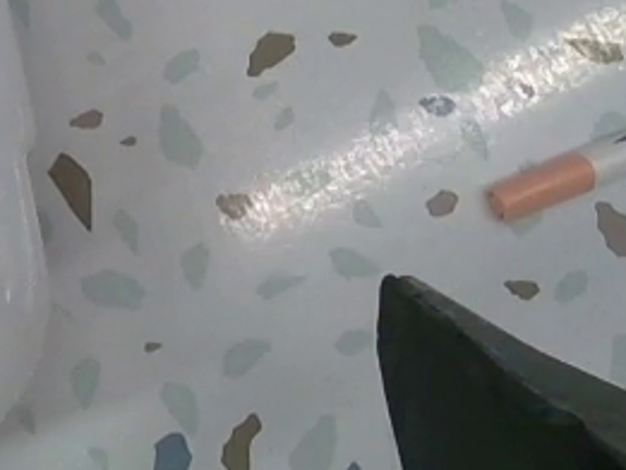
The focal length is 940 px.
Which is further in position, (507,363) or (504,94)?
(504,94)

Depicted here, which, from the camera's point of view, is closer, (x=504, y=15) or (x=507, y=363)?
(x=507, y=363)

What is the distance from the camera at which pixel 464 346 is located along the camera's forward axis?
11.6 centimetres

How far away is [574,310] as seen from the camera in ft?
1.016

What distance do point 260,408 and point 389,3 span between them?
0.454 ft

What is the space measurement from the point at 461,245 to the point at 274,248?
5.9cm

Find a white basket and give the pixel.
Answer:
(1, 159)

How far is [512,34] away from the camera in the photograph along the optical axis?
1.035 feet

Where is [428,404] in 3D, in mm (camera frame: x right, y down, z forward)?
(14, 22, 128)

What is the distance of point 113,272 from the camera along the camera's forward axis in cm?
30.0

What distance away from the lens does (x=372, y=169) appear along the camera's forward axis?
1.013 feet

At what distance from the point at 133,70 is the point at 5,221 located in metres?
0.120

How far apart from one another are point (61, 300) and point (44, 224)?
0.026m

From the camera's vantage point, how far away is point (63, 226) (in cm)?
30.0

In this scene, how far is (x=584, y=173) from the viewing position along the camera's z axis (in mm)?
303

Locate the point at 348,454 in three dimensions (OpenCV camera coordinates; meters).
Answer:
(0.010, 0.067, 0.301)

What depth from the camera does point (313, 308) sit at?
30.4cm
